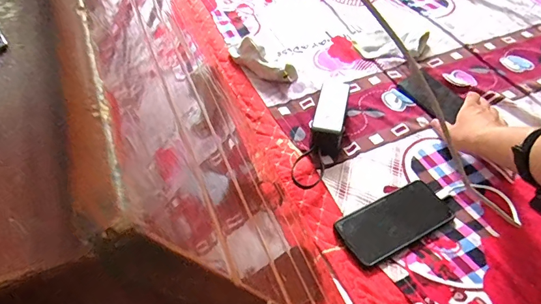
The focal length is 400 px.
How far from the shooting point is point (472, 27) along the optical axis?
86.4 cm

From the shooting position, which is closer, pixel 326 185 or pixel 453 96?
pixel 326 185

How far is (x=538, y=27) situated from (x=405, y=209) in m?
0.594

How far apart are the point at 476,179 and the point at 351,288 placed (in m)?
0.287

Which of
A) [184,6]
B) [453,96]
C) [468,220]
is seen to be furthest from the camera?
[184,6]

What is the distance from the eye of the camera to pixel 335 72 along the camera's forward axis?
78.6 cm

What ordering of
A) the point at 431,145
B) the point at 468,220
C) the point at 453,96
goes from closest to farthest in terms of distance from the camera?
the point at 468,220 < the point at 431,145 < the point at 453,96

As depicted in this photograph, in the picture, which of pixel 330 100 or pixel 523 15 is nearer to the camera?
pixel 330 100

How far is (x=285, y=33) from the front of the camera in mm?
864

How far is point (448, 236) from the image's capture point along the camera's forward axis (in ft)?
1.802

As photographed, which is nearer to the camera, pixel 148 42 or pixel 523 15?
pixel 523 15

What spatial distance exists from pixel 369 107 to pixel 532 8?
0.534 meters

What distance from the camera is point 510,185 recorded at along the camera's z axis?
0.607 meters

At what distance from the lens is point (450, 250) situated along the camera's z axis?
0.532 m

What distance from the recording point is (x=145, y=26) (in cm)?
107.8

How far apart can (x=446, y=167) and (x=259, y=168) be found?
295mm

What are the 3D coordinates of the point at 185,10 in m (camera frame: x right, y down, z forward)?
(-0.204, -0.340, 0.964)

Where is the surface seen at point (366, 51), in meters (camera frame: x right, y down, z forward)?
(0.196, -0.205, 0.818)

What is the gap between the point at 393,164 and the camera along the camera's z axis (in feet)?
2.076

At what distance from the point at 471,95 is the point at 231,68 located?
431 millimetres

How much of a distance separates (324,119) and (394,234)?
205 mm

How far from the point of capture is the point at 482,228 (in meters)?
0.553

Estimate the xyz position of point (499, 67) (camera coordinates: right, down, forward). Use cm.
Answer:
(45.1, -16.6, 79.0)
